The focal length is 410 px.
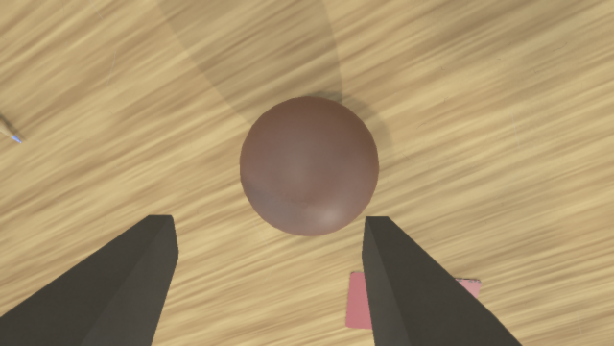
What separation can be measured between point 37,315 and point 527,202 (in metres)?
0.24

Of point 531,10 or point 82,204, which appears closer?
point 531,10

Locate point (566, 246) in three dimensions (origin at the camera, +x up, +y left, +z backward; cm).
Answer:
(-4.5, -15.9, -24.9)

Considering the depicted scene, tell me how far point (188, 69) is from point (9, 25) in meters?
0.09

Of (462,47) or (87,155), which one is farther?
(87,155)

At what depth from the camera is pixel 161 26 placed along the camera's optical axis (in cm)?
20.2

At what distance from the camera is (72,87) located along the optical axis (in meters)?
0.22

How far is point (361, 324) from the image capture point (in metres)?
0.29

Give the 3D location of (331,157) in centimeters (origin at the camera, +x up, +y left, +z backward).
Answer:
(0.6, -1.0, -16.5)

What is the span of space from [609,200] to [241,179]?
0.21m

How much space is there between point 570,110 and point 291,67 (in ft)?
0.47

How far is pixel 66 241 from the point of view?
0.909 ft

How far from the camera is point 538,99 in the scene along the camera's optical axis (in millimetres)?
206

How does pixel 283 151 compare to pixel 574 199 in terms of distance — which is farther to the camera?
pixel 574 199

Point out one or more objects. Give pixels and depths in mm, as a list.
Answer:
- ball (309,166): 163 mm

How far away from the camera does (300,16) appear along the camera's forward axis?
195 millimetres

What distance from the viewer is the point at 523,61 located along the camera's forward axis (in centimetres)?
19.8

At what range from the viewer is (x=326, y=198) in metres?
0.17
